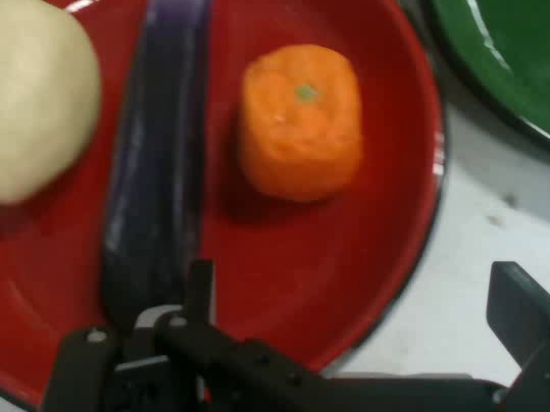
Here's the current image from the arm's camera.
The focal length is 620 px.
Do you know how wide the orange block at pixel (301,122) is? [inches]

1.9 inches.

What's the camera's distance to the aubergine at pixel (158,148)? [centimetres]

25.2 centimetres.

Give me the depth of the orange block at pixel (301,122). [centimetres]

23.6 centimetres.

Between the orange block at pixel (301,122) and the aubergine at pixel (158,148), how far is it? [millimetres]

60 millimetres.

